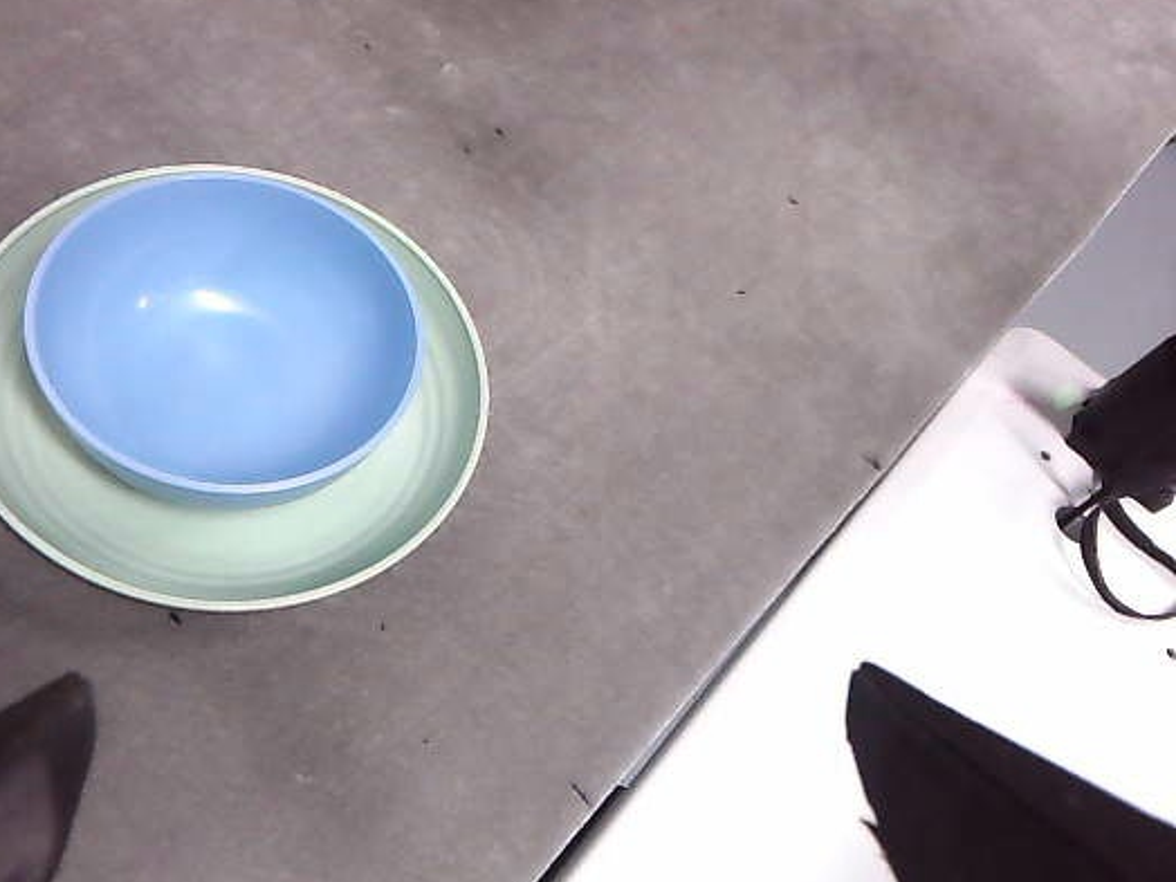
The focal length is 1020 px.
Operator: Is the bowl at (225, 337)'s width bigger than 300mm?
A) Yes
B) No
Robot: B) No
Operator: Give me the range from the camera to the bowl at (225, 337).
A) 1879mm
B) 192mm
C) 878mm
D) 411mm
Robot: D) 411mm
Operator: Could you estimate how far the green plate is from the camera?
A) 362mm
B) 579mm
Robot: A) 362mm
